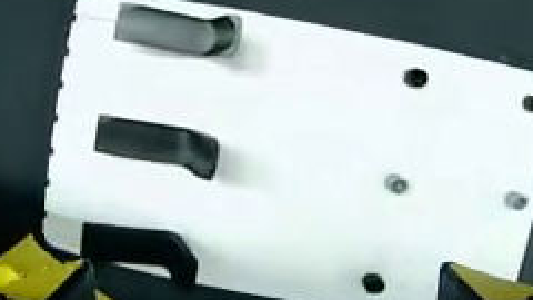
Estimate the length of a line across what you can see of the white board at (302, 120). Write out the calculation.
Actual size ~ 15.9 cm
Endpoints: (270, 297), (320, 26)
Size in pixels = sqrt((320 - 270)**2 + (297 - 26)**2) = 276 px
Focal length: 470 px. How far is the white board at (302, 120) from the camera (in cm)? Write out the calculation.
Distance = focal length * actual size / size in pixels = 470 * 15.9 / 276 = 27.1 cm
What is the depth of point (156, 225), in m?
0.258
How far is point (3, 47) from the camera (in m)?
0.269
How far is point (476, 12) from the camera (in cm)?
26.6
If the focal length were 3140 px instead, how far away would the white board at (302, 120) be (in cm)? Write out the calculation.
Distance = focal length * actual size / size in pixels = 3140 * 15.9 / 276 = 180.9 cm
